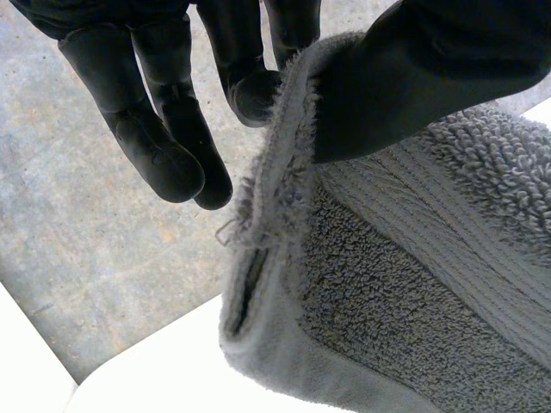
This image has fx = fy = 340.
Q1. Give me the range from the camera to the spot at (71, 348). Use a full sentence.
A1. Seen from the camera, the spot at (71, 348) lies at a depth of 22.9 in.

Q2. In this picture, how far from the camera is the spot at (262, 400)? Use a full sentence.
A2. The image puts the spot at (262, 400) at a depth of 13.0 in.

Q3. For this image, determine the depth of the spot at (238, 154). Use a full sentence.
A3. Relative to the camera, the spot at (238, 154) sits at a depth of 24.6 in.

